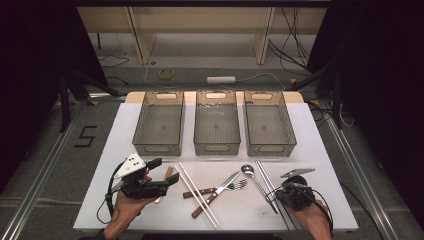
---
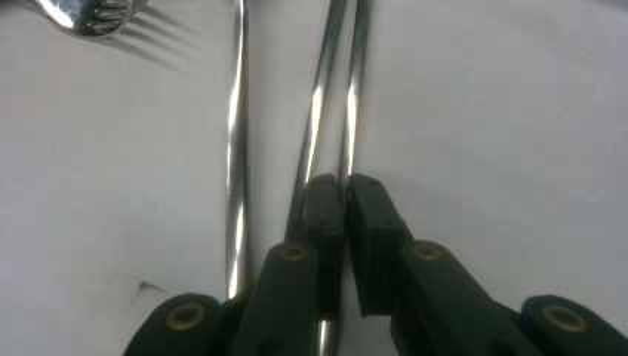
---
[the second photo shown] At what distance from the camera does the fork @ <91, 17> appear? 13.3cm or so.
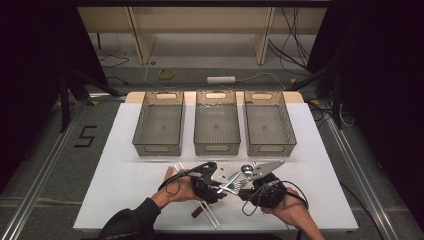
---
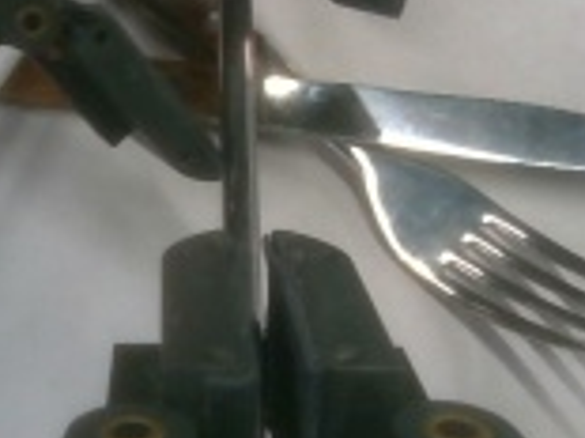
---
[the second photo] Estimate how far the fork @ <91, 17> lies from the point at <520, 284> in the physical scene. About 19.1cm apart.
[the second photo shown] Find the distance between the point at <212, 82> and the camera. Depth: 12.6cm.
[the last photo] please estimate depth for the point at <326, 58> Maybe 20.2cm.
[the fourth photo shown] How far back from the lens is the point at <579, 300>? 17.7cm from the camera.
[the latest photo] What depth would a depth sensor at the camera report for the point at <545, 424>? About 16.8cm from the camera.
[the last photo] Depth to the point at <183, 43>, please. I'd estimate 19.8cm.
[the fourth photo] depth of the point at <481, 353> Maybe 17.4cm.
